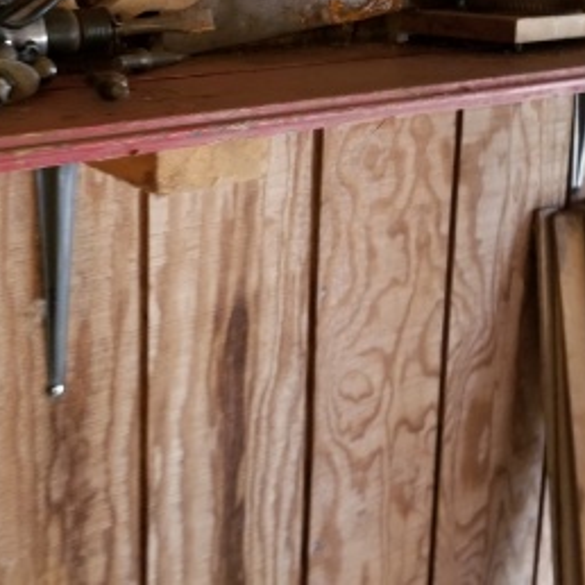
(1) I'm curious how wide the metal support rod @ 57,261 is. Report lengths in inches. Digits only.
Solution: 0.9
(2) depth from camera for the metal support rod @ 57,261
Report lengths in inches. Digits only.
Solution: 44.2
